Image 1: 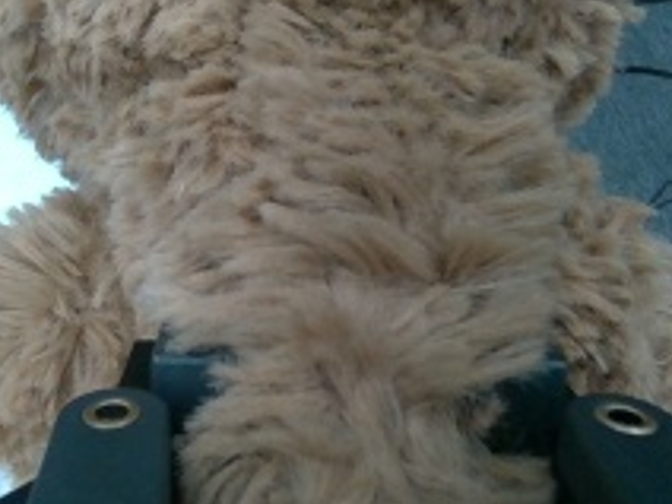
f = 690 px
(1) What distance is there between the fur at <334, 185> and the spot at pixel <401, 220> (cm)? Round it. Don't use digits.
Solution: One centimetre.
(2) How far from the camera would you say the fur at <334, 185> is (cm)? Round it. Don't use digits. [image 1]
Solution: Nine centimetres.
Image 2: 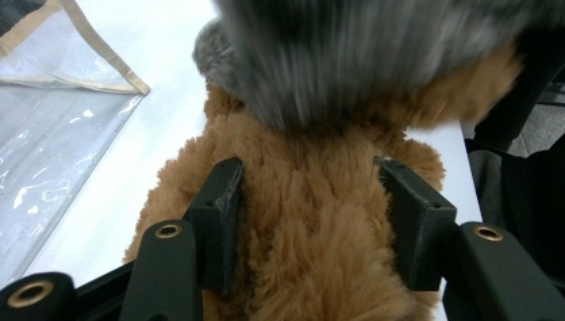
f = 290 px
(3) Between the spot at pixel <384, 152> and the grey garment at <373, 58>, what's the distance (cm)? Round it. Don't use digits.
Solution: Four centimetres.
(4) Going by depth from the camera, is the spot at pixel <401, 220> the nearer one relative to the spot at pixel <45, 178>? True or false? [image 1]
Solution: True.
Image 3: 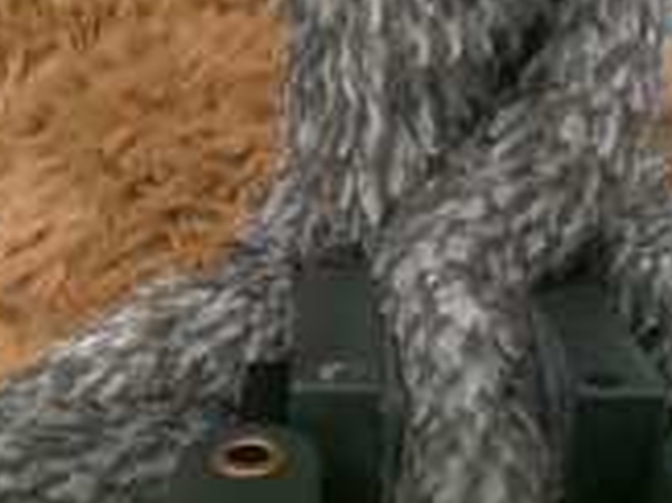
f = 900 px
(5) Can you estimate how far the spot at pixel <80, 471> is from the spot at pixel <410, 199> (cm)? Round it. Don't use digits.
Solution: Four centimetres.
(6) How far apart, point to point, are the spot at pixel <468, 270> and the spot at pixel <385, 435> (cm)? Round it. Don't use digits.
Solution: Two centimetres.
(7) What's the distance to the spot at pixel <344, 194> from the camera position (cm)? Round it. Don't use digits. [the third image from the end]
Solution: Nine centimetres.
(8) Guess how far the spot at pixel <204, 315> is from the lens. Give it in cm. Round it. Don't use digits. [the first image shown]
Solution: Eight centimetres.
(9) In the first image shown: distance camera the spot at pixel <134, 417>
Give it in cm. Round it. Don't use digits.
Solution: Seven centimetres.
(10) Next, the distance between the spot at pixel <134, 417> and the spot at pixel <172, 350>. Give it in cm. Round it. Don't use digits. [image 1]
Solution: One centimetre.
